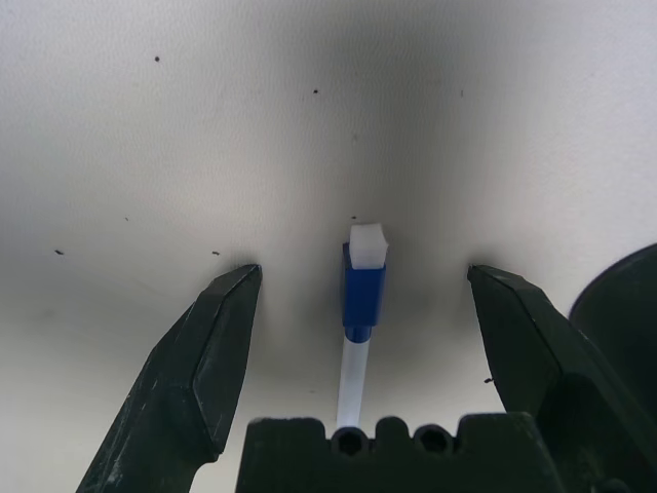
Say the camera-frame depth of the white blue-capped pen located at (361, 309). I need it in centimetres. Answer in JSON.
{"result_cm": 12.2}
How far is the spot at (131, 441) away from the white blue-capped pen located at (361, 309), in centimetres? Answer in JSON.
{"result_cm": 7.3}
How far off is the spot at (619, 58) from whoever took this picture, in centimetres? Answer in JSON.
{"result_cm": 8.7}
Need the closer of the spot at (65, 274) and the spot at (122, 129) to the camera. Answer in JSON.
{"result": "spot at (122, 129)"}
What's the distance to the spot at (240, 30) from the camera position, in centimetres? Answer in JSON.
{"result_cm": 8.2}
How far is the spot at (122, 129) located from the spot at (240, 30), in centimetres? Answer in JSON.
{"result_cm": 3.7}
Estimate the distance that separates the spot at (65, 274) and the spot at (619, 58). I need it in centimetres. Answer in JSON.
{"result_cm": 15.6}
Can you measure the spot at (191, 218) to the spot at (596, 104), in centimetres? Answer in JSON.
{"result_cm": 10.5}
